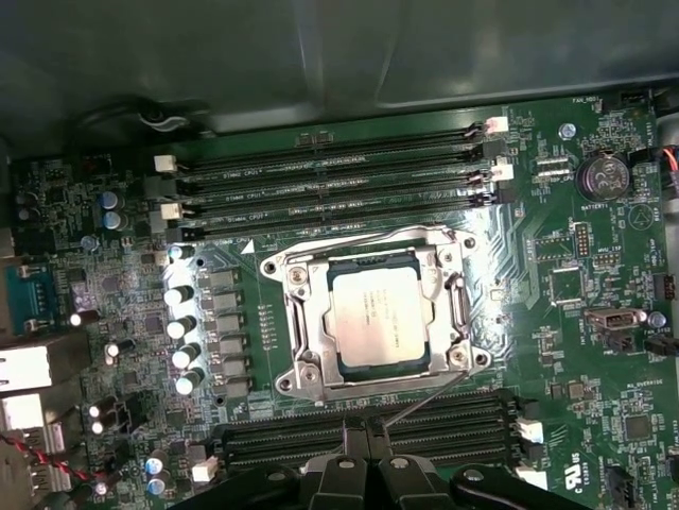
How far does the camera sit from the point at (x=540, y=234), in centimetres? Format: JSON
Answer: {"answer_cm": 19.9}
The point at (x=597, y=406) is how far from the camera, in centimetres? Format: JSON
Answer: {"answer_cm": 20.4}
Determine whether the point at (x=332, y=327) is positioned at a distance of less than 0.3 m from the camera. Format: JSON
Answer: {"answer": true}
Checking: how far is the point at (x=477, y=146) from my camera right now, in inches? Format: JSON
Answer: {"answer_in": 7.3}
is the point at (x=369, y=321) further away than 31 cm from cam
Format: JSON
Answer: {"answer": false}
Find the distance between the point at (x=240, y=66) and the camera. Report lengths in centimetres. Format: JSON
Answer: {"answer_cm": 13.6}
